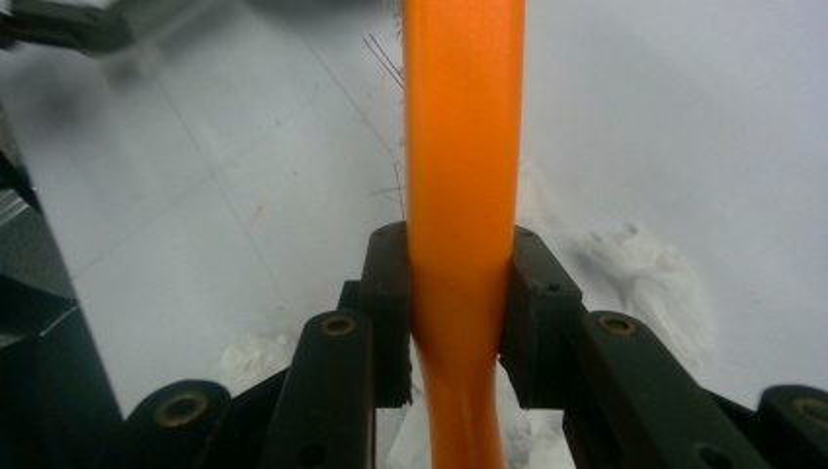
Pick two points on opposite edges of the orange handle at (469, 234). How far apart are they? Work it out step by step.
Actual size ≈ 2.1 cm
Edge pixels: (409, 234), (512, 234)
Size in the image = 512 - 409 = 103 px
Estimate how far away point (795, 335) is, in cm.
17.3
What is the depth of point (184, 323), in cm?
23.1
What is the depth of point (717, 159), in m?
0.197
